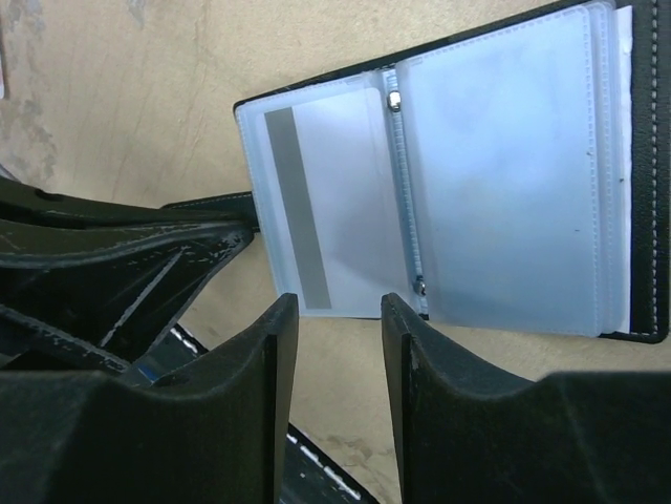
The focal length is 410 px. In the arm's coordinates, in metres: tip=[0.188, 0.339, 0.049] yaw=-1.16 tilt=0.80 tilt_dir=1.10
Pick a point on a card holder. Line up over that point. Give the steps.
Card holder: pixel (409, 228)
Spot straight below the gripper: (373, 280)
Error right in the image ~ 0.014 m
Error up in the image ~ 0.023 m
Image right, in the arm's axes = (cos(yaw), sin(yaw)) = (cos(-1.16), sin(-1.16)) = (0.399, -0.917)
Image up, in the arm's axes = (-sin(yaw), cos(yaw)) = (0.917, 0.399)
Move = error right * image right + error up * image up = 0.014 * (0.399, -0.917) + 0.023 * (0.917, 0.399) = (0.027, -0.004) m
Target = tip + move = (0.188, 0.339) + (0.027, -0.004) = (0.215, 0.335) m
Length of the move = sqrt(0.027**2 + (-0.004)**2) = 0.027 m
Lined up before moving (within 0.02 m)? 0.027 >= 0.02, so no
